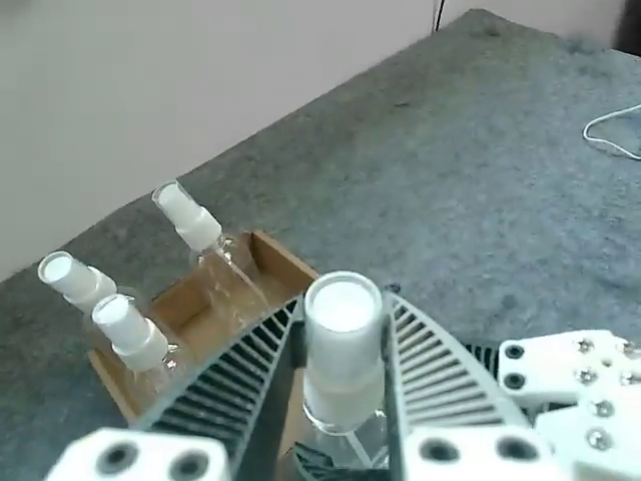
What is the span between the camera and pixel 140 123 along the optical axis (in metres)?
0.446

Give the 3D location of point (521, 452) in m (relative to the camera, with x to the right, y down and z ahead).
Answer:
(0.033, 0.035, 0.075)

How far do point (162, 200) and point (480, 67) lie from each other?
1.559 ft

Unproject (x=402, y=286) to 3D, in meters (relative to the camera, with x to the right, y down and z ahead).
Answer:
(0.066, 0.038, 0.364)

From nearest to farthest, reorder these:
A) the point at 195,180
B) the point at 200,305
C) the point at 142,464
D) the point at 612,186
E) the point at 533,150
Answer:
the point at 142,464 → the point at 200,305 → the point at 612,186 → the point at 533,150 → the point at 195,180

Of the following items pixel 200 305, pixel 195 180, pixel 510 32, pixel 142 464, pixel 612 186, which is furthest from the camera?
pixel 510 32

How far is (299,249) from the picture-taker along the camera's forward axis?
40.6 cm

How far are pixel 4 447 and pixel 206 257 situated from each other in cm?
20.9

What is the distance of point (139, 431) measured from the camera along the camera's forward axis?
0.079m

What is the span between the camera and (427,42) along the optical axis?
2.102ft

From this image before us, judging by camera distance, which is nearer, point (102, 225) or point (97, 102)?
point (97, 102)

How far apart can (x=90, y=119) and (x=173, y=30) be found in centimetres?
11.2

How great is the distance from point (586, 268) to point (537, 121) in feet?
0.666

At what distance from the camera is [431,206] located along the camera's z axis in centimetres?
41.9

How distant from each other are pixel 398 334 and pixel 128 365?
16.4 centimetres

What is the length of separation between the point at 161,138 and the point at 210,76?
0.082m

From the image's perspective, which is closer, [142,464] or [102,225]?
[142,464]

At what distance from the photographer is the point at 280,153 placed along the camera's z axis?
1.660ft

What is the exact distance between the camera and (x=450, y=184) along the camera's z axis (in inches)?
17.15

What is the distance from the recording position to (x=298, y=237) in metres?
0.416

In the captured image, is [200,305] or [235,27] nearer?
[200,305]

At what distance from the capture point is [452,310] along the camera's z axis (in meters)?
0.343

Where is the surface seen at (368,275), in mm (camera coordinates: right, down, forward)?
(40, 30, 376)
